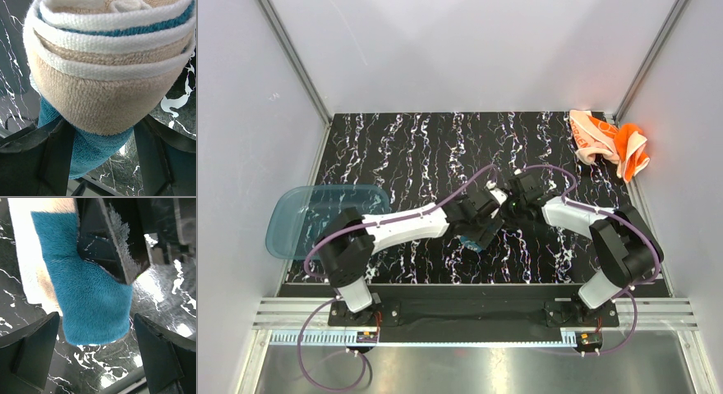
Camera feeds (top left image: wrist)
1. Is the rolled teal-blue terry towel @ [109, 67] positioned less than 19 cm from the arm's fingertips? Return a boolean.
true
